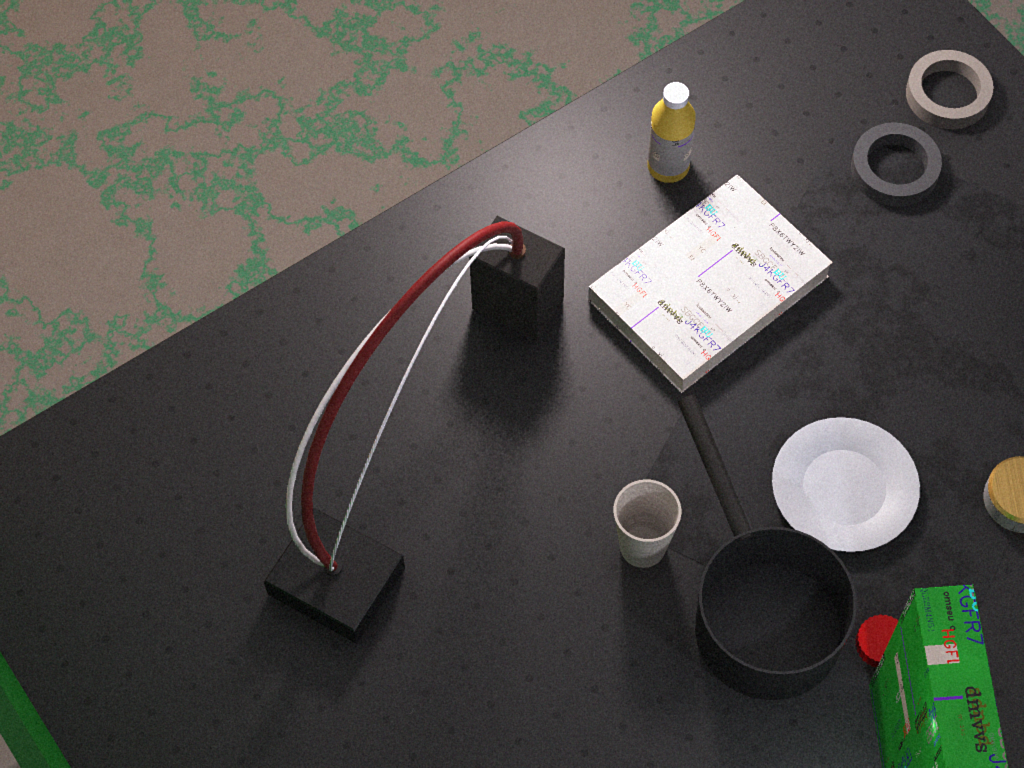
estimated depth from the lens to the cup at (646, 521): 2.28 m
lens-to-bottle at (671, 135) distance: 2.41 m
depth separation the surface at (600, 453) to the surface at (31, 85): 1.38 m
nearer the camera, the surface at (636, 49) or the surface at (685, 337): The surface at (685, 337)
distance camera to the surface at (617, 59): 3.73 m
